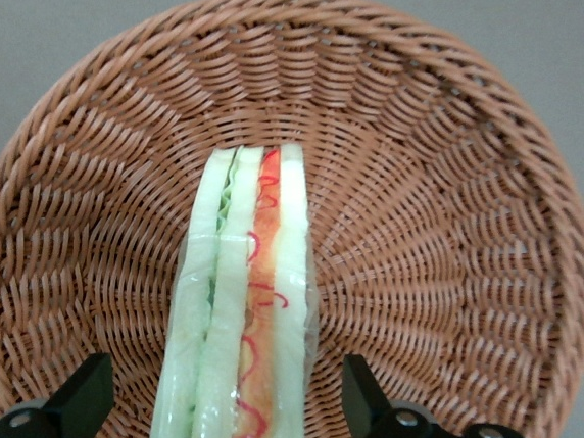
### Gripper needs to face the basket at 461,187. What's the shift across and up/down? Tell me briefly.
The offset is 4.7 inches right and 2.7 inches up.

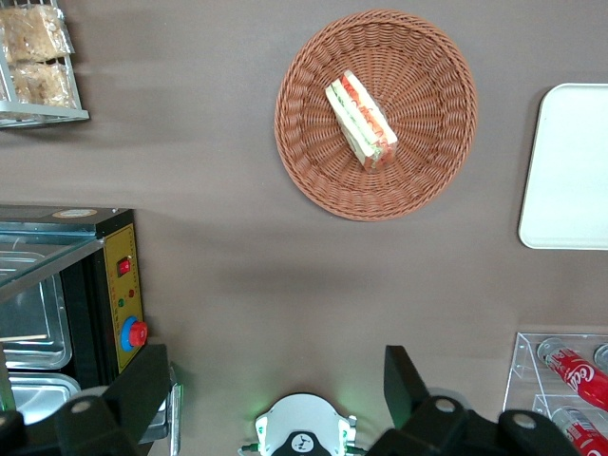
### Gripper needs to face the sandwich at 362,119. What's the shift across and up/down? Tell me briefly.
The offset is 3.5 inches right and 5.8 inches up.

